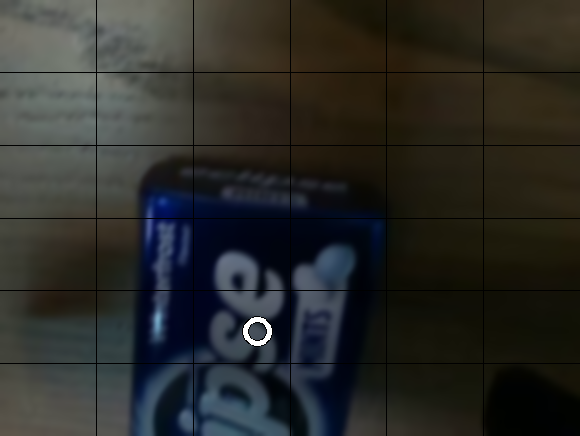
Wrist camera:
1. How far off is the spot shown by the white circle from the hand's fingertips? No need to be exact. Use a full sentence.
The gap between the jaw tips and the spot shown by the white circle is about 14 mm.
